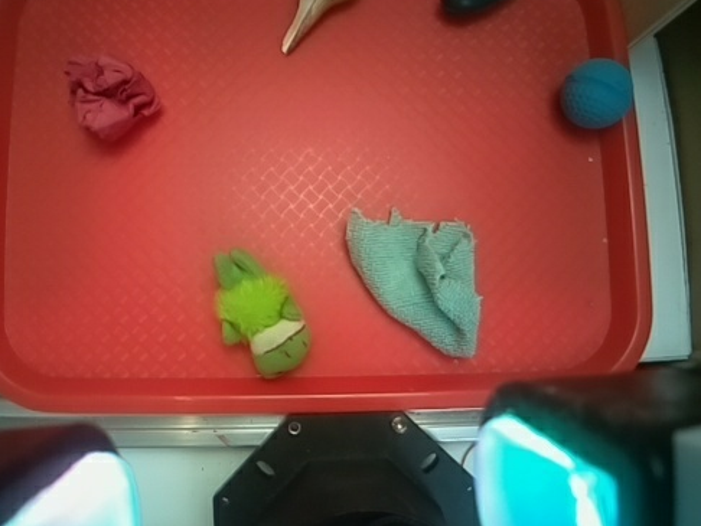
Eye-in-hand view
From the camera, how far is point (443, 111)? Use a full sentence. Relative to the camera, point (443, 111) sits at a depth of 30.7 cm.
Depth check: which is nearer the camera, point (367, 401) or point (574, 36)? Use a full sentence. In the comparison between point (367, 401) and point (574, 36), the closer to the camera is point (367, 401).
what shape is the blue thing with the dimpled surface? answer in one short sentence it's round, like a sphere.
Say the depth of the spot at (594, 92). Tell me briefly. The spot at (594, 92) sits 28.0 cm from the camera.
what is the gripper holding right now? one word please nothing
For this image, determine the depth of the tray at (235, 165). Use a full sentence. From the lens, the tray at (235, 165) is about 28.9 cm away.
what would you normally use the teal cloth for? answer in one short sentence it's normally used for wiping or cleaning things.
